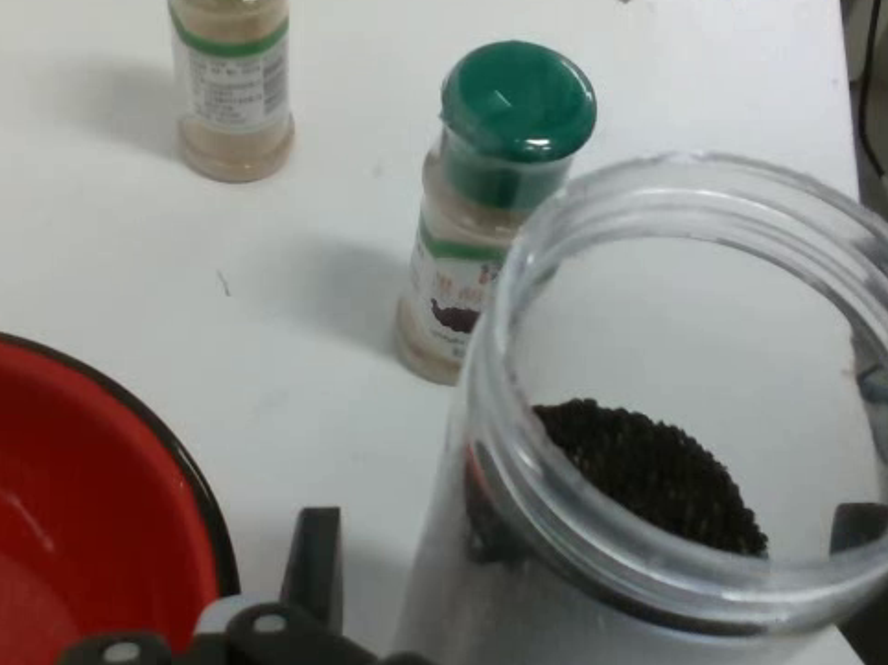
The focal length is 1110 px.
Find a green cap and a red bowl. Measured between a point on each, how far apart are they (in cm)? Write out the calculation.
Green cap: at (520, 102), depth ≈ 26.0 cm
Red bowl: at (11, 511), depth ≈ 28.3 cm
Gap across the image ≈ 16.0 cm
Depth gap = 28.3 - 26.0 = 2.3 cm
Total distance = √(gap across the image² + depth gap²) = √(16.0² + 2.3²) = 16.2 cm
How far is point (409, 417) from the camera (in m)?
0.334
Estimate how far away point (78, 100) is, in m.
0.383
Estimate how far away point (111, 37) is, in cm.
39.9
